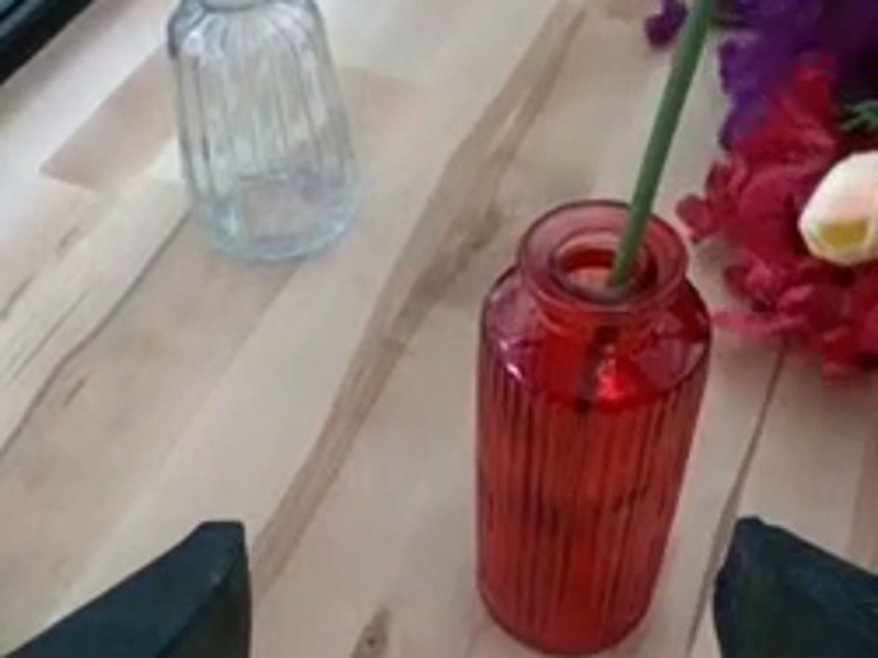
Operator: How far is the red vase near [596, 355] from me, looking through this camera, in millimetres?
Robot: 237 millimetres
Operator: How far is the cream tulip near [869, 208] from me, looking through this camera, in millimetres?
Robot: 338 millimetres
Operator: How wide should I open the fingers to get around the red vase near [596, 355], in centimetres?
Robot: 4.7 centimetres
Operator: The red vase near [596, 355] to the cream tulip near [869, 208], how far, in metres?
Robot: 0.150 metres
